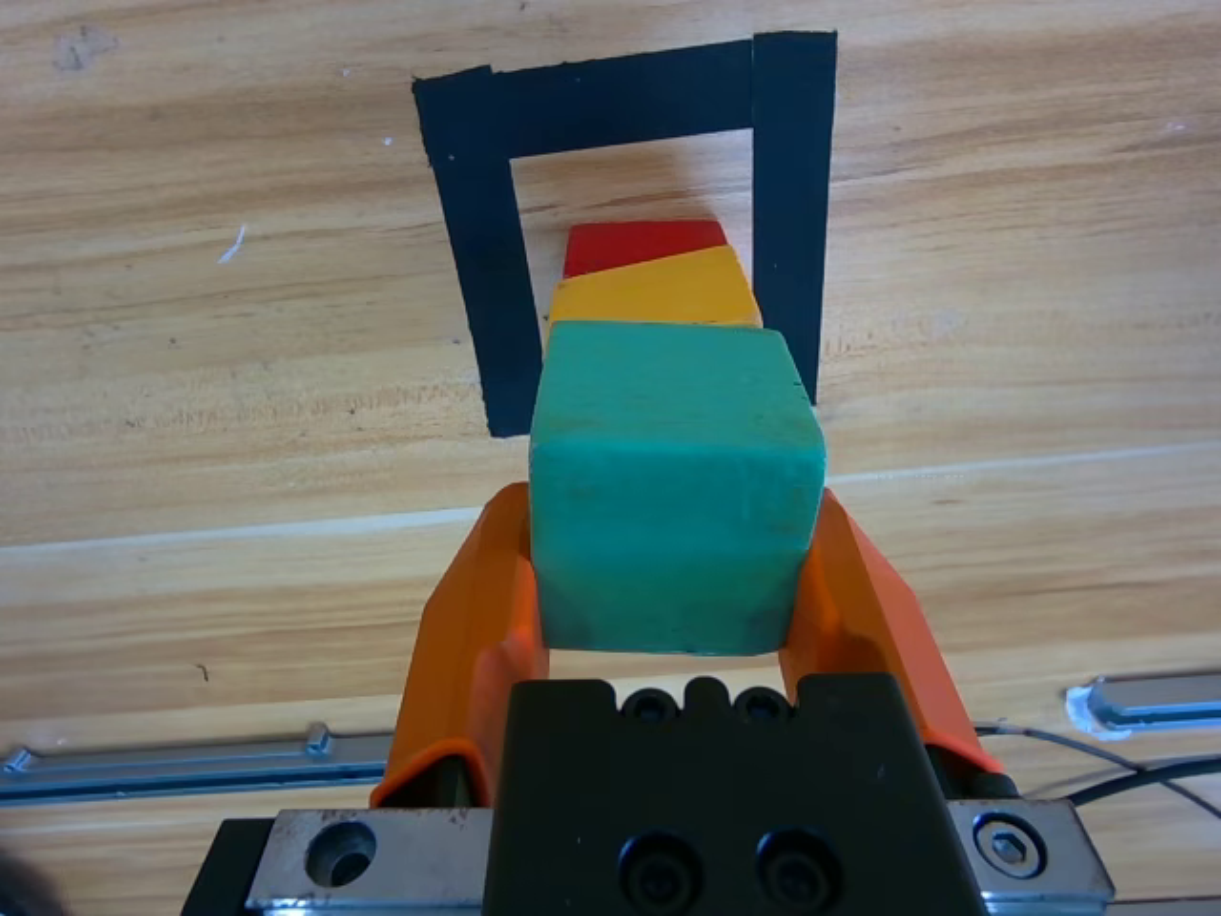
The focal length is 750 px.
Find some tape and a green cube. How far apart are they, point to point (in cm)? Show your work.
Tape: at (479, 287), depth ≈ 21.1 cm
Green cube: at (672, 487), depth ≈ 10.2 cm
Gap across the image ≈ 6.9 cm
Depth gap = 21.1 − 10.2 = 10.9 cm
Straight-line distance = √(gap across the image² + depth gap²) = √(6.9² + 10.9²) = 12.9 cm
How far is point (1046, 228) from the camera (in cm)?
20.2
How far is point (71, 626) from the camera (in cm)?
28.6
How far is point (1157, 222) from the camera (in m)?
0.201
